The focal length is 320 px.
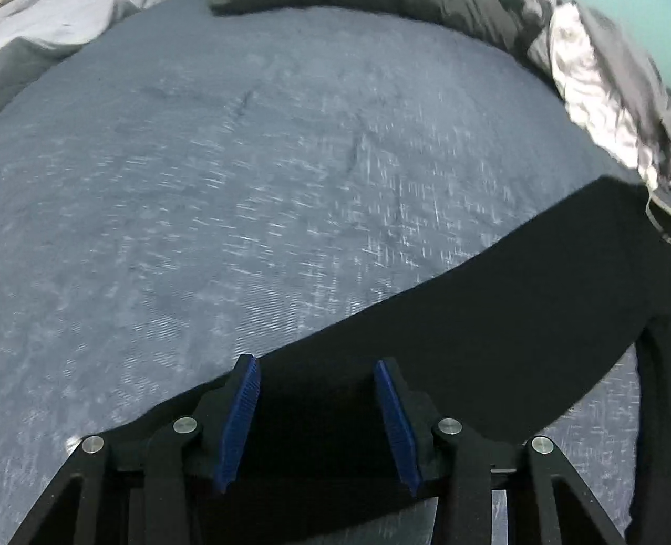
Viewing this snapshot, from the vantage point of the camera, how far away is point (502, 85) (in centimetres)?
39.3

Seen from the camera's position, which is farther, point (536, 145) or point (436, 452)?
point (536, 145)

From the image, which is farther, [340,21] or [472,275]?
[340,21]

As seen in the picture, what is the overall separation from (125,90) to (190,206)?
0.717 ft

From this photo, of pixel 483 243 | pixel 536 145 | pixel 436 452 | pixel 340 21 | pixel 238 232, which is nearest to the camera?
pixel 436 452

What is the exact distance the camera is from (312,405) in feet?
0.45

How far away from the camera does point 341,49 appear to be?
0.36m

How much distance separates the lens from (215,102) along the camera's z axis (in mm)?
254

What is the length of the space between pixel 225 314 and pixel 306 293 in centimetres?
4.4

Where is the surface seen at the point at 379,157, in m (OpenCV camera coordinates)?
(0.035, -0.090, 0.241)

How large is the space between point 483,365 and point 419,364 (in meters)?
0.04

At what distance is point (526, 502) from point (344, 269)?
0.15 meters

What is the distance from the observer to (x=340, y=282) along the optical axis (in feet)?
0.58

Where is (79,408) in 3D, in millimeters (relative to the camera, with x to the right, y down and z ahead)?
(-127, 68, 113)

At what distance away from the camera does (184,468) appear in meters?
0.06

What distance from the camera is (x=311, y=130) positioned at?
0.25 m

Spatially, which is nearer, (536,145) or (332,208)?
(332,208)

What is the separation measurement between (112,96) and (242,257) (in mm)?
272

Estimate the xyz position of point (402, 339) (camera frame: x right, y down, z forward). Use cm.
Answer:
(3.4, 3.4, 16.0)

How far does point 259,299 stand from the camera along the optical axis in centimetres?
16.4

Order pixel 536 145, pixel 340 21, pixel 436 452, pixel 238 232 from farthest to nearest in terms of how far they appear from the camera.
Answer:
pixel 340 21, pixel 536 145, pixel 238 232, pixel 436 452

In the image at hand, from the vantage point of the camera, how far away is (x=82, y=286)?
14.5 centimetres

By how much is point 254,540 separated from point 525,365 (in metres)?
0.17
